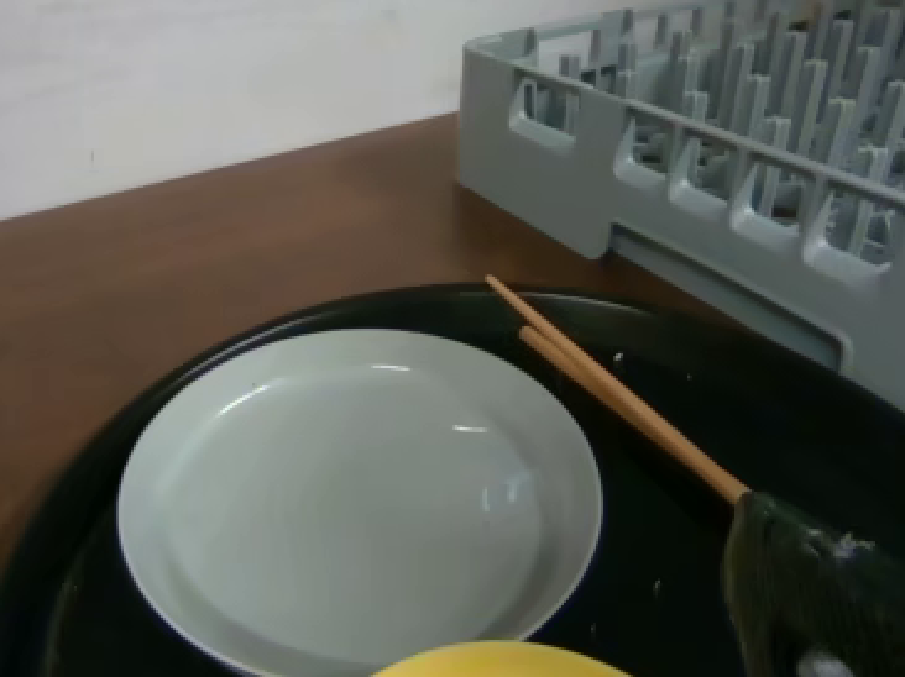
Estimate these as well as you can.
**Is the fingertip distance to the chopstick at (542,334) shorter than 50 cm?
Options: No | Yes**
Yes

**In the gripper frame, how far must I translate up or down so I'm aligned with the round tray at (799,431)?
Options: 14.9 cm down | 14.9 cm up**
14.9 cm down

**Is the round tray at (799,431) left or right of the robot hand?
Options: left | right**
right

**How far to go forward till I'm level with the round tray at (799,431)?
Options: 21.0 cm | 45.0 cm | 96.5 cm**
21.0 cm

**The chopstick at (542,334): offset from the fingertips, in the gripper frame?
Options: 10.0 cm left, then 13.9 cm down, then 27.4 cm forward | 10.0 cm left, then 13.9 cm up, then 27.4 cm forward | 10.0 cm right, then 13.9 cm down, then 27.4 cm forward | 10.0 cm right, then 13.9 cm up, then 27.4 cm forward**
10.0 cm right, then 13.9 cm down, then 27.4 cm forward

